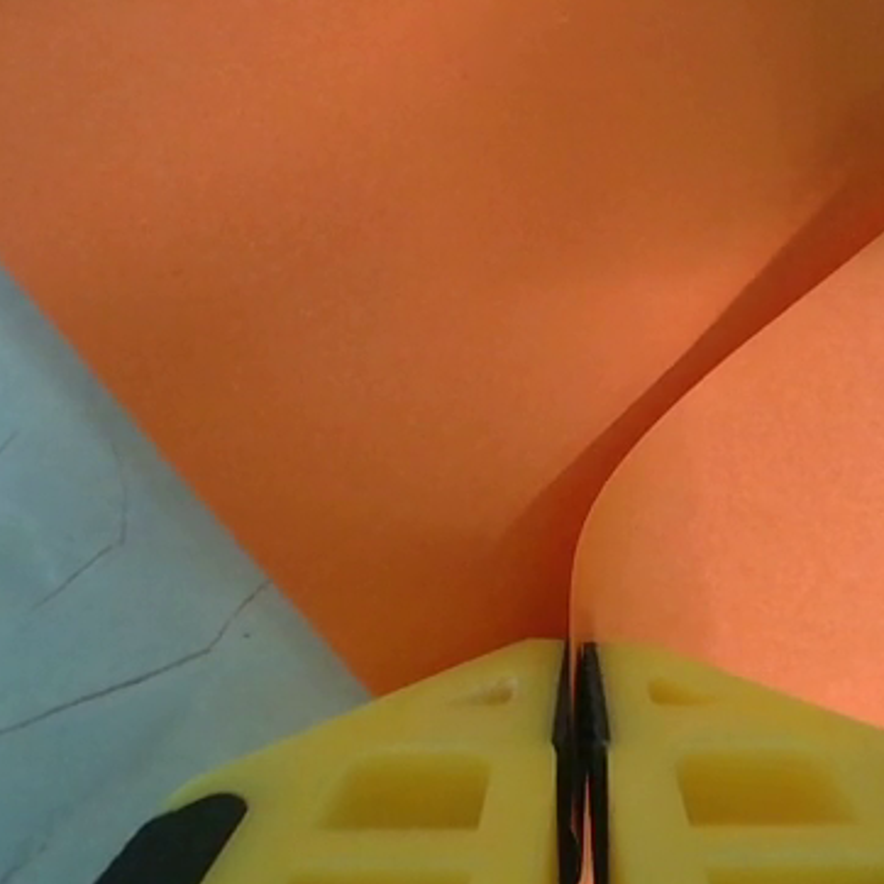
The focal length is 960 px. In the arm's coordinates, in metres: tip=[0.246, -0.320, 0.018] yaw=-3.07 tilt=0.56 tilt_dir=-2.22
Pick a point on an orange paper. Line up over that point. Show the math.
Orange paper: at (409, 98)
Going straight down, the gripper lands at: (572, 682)
Error right in the image ≈ -0.016 m
Error up in the image ≈ 0.055 m
Image right, in the arm's axes = (cos(yaw), sin(yaw)) = (cos(-3.07), sin(-3.07)) = (-0.997, -0.072)
Image up, in the arm's axes = (-sin(yaw), cos(yaw)) = (0.072, -0.997)
Move = error right * image right + error up * image up = -0.016 * (-0.997, -0.072) + 0.055 * (0.072, -0.997) = (0.020, -0.054) m
New position = tip + move = (0.246, -0.320) + (0.020, -0.054) = (0.266, -0.374) m
Distance to move = sqrt(0.020^2 + (-0.054)^2) = 0.058 m
Lined up already (within 0.02 m)? 0.058 >= 0.02, so no
